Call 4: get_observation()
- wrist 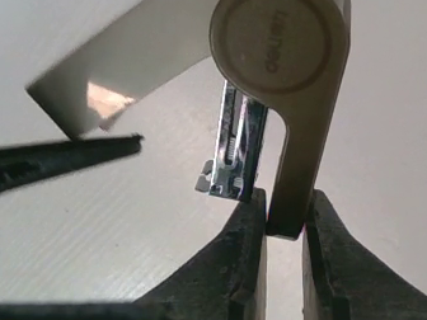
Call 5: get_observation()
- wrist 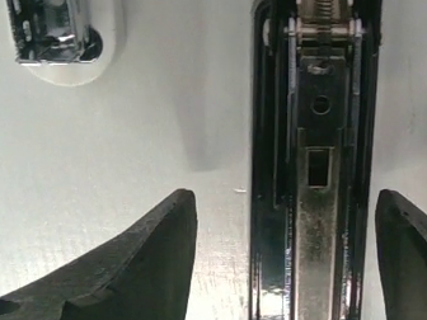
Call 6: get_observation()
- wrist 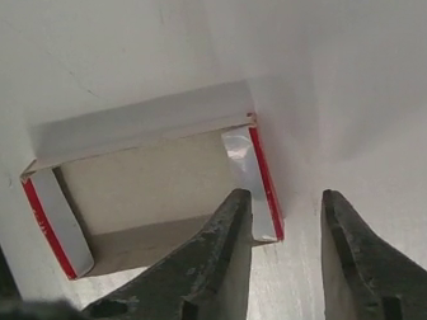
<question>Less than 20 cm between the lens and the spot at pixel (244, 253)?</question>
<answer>yes</answer>
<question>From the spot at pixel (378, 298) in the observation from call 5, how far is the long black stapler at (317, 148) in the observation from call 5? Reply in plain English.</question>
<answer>Taking depth into account, the spot at pixel (378, 298) in the observation from call 5 and the long black stapler at (317, 148) in the observation from call 5 are 7.5 cm apart.</answer>
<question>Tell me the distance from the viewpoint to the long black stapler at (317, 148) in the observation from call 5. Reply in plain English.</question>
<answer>The range from the camera to the long black stapler at (317, 148) in the observation from call 5 is 12.1 cm.</answer>
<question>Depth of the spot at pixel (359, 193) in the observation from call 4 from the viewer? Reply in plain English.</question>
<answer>Along the camera's viewing axis, the spot at pixel (359, 193) in the observation from call 4 is 24.5 cm out.</answer>
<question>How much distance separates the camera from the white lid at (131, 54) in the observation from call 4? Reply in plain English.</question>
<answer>The camera is separated from the white lid at (131, 54) in the observation from call 4 by 11.0 cm.</answer>
